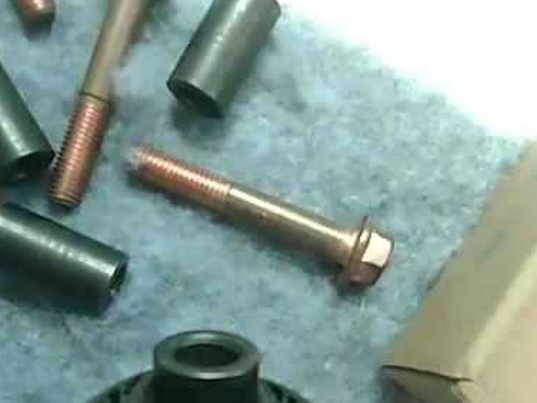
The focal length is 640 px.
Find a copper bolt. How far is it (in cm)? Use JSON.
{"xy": [360, 250], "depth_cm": 16.5}
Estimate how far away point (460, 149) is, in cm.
18.5
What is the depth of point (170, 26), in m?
0.183
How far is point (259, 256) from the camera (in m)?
0.177
